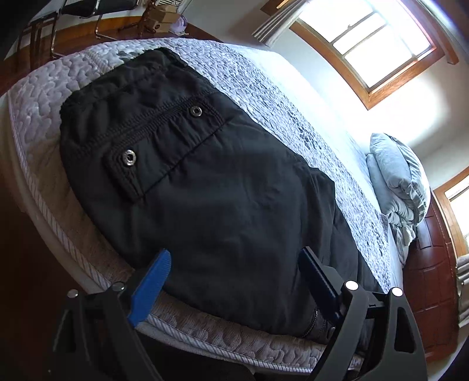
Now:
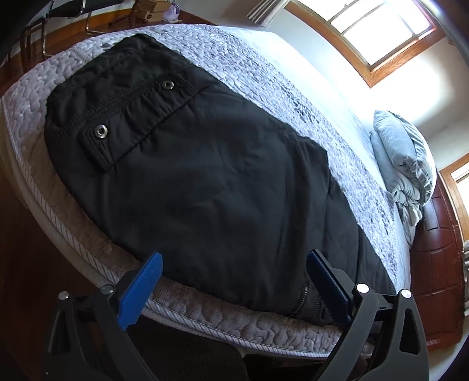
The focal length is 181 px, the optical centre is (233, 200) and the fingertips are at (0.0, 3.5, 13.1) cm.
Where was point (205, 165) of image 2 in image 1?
[231, 200]
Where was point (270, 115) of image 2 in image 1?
[287, 148]
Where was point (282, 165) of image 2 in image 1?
[298, 198]
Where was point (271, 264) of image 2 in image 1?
[289, 293]
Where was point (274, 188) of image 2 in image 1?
[291, 222]
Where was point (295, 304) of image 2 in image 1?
[307, 327]
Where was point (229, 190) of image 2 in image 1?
[253, 225]
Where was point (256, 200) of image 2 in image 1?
[276, 234]
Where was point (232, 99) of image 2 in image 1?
[255, 131]
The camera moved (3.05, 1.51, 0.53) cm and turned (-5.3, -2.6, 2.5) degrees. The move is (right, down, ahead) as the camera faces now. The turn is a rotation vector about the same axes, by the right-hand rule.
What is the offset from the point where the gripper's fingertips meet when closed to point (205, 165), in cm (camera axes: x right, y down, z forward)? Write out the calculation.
Same point in image 1: (231, 200)
Lens distortion: small
Without the rotation = (231, 200) rotated by (5.3, 2.6, -2.5) degrees = (239, 183)
Disparity in x = 239 − 205 = 34 px
Pixels from centre = 239 − 233 = 6 px
Depth = (focal length × move right − pixels from centre × move ahead) ÷ disparity = (181 × 3.05 − 6 × 0.53) ÷ 34 = (552.05 − 3.18) ÷ 34 = 548.87 ÷ 34 = 16.1 cm
Right of the camera = (x − centre x) × depth ÷ focal length = (205 − 233) × 16.1 ÷ 181 = -2.5 cm
Down from the camera = (y − centre y) × depth ÷ focal length = (165 − 200) × 16.1 ÷ 181 = -3.1 cm
From the fingertips = (right, down, depth) − fingertips = (-2.5, -3.1, 16.1) − (0.0, 3.5, 13.1) = (-2.5, -6.6, 3.0) cm
Between the fingers? no
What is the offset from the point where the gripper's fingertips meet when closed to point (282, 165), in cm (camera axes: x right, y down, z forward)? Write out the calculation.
Same point in image 1: (298, 198)
Lens distortion: small
Without the rotation = (298, 198) rotated by (5.3, 2.6, -2.5) degrees = (307, 178)
Disparity in x = 307 − 282 = 25 px
Pixels from centre = 307 − 233 = 74 px
Depth = (focal length × move right − pixels from centre × move ahead) ÷ disparity = (181 × 3.05 − 74 × 0.53) ÷ 25 = (552.05 − 39.22) ÷ 25 = 512.83 ÷ 25 = 20.5 cm
Right of the camera ≈ 5.8 cm
Down from the camera ≈ -4.2 cm
From the fingertips = (right, down, depth) − fingertips = (5.8, -4.2, 20.5) − (0.0, 3.5, 13.1) = (5.8, -7.7, 7.4) cm
Between the fingers? no
